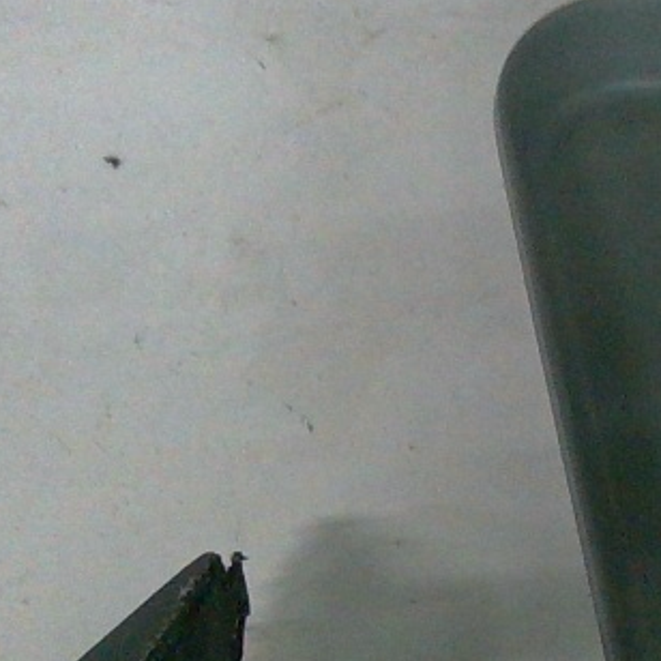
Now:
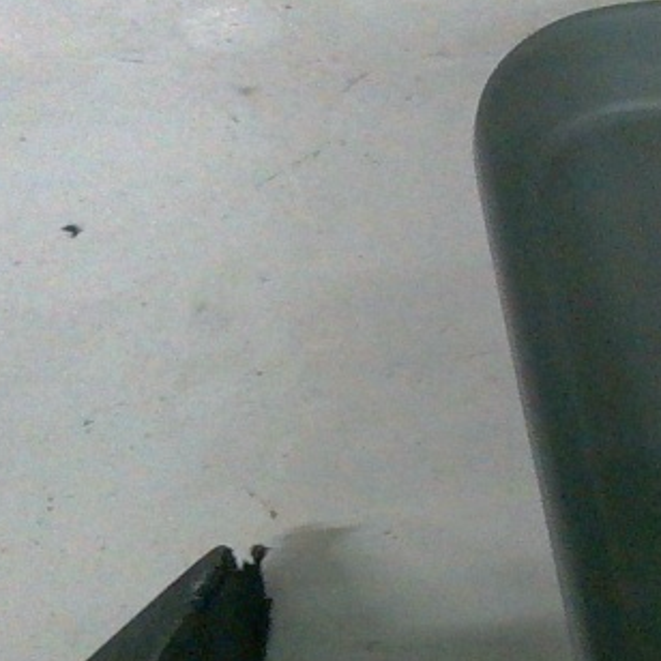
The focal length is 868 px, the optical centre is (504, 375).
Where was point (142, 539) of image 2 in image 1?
[193, 445]
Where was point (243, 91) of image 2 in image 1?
[269, 39]
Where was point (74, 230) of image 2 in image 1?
[115, 162]
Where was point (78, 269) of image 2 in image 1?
[121, 198]
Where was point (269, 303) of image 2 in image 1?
[300, 240]
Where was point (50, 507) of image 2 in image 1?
[108, 413]
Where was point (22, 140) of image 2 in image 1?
[59, 72]
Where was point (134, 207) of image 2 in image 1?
[170, 143]
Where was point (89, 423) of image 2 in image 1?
[139, 341]
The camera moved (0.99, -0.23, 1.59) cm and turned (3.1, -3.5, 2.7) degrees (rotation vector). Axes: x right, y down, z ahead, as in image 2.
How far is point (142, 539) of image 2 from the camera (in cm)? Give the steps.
In image 1: (193, 445)
Lens distortion: small
Corrected for the turn = (193, 445) rotated by (-3.1, 3.5, -2.7) degrees = (255, 504)
Parallax in x = 255 - 142 = 113 px
Pixels from centre = 255 - 504 = -249 px
Depth = (focal length * move right - pixels from centre * move ahead) / parallax = (868 * 0.99 - (-249) * 1.59) / 113 = (859.32 - (-395.91)) / 113 = 1255.23 / 113 = 11.1 cm
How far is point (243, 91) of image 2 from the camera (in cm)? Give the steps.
In image 1: (269, 39)
Lens distortion: small
Corrected for the turn = (269, 39) rotated by (-3.1, 3.5, -2.7) degrees = (315, 106)
Parallax in x = 315 - 243 = 72 px
Pixels from centre = 315 - 504 = -189 px
Depth = (focal length * move right - pixels from centre * move ahead) / parallax = (868 * 0.99 - (-189) * 1.59) / 72 = (859.32 - (-300.51)) / 72 = 1159.83 / 72 = 16.1 cm
